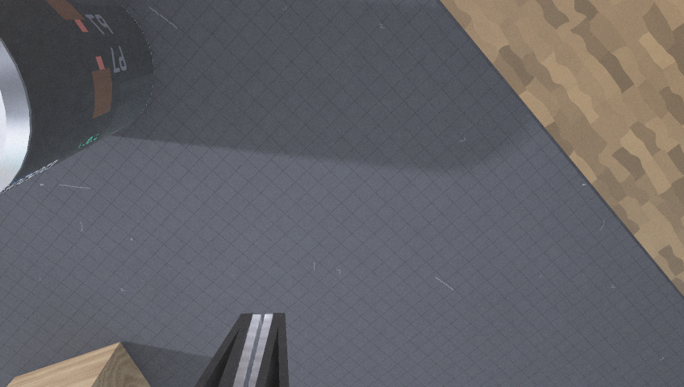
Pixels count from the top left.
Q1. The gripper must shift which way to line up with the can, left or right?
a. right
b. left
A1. b.

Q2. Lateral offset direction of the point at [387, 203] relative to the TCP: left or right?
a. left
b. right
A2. b.

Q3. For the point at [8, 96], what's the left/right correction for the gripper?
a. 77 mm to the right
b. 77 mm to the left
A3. b.

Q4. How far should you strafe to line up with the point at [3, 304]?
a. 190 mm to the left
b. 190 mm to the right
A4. a.

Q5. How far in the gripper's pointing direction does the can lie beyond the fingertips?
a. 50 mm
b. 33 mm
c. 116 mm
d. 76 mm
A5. d.

